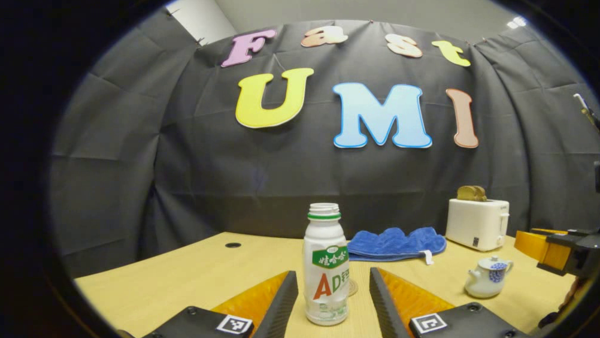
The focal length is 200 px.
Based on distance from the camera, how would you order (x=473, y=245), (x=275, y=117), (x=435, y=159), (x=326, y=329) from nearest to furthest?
(x=326, y=329)
(x=473, y=245)
(x=435, y=159)
(x=275, y=117)

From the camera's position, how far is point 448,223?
0.511 m

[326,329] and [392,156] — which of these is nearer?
[326,329]

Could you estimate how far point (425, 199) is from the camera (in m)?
0.596

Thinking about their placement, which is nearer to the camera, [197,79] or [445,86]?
[445,86]

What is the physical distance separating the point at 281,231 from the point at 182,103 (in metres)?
0.929

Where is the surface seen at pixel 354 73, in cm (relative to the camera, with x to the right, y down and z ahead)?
(21.4, -48.3, 72.0)

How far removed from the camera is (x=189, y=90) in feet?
2.896

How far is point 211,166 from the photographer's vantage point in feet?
2.541

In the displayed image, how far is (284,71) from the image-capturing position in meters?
0.792

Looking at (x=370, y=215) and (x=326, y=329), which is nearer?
(x=326, y=329)

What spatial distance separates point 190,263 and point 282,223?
15.40 inches

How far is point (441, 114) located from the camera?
62.1cm

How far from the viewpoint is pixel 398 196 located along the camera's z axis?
61.5 cm

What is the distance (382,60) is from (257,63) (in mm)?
610

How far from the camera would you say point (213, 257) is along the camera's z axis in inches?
18.67

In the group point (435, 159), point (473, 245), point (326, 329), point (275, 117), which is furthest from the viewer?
point (275, 117)

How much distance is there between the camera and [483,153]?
1.834ft

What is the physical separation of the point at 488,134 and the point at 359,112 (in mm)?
657

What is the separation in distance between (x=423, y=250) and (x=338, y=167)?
0.426 m

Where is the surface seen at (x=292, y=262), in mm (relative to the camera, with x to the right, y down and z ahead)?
(-29, 288, 470)

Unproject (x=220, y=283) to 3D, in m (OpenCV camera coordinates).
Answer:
(-0.188, 0.272, 0.323)

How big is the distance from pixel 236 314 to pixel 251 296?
0.90 inches
